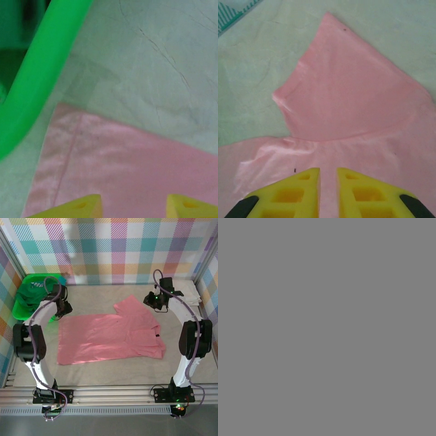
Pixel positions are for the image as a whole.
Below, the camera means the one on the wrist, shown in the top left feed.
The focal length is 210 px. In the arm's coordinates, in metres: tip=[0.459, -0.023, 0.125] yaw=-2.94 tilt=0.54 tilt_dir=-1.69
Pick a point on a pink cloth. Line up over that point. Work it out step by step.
Pink cloth: pixel (179, 178)
Spot straight below the gripper: (113, 169)
Offset right in the picture: about 0.063 m
Offset up in the picture: about -0.011 m
Picture right, in the arm's axes = (cos(yaw), sin(yaw)) = (cos(-2.94), sin(-2.94)) = (-0.980, -0.200)
Picture up, in the arm's axes = (-sin(yaw), cos(yaw)) = (0.200, -0.980)
Move = offset right * picture right + offset up * picture up = 0.063 * (-0.980, -0.200) + (-0.011) * (0.200, -0.980) = (-0.064, -0.002) m
Target = tip + move = (0.459, -0.023) + (-0.064, -0.002) = (0.395, -0.025) m
Length of the move = sqrt((-0.064)^2 + (-0.002)^2) = 0.064 m
Lined up already (within 0.02 m)? 0.064 >= 0.02, so no
